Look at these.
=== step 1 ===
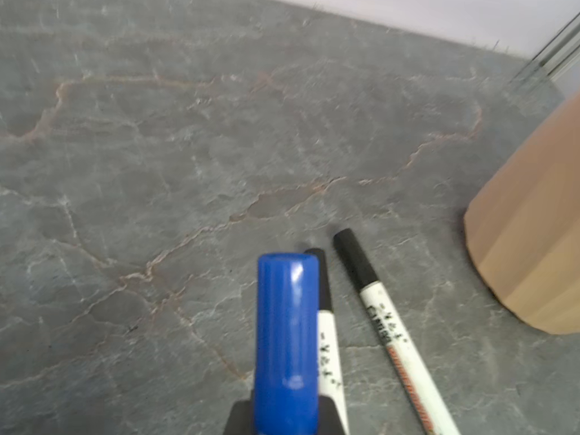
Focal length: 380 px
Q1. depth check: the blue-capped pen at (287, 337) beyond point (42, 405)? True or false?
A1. false

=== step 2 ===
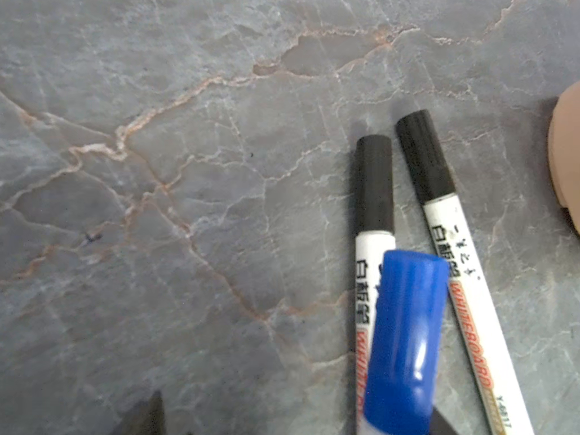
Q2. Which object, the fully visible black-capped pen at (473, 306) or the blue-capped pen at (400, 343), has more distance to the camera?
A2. fully visible black-capped pen

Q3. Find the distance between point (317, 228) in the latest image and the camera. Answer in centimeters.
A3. 13.6

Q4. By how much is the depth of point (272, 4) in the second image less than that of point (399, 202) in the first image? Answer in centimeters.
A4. 14.0

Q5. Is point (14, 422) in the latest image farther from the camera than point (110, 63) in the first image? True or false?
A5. false

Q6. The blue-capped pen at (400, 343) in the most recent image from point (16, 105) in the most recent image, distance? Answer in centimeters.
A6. 10.8

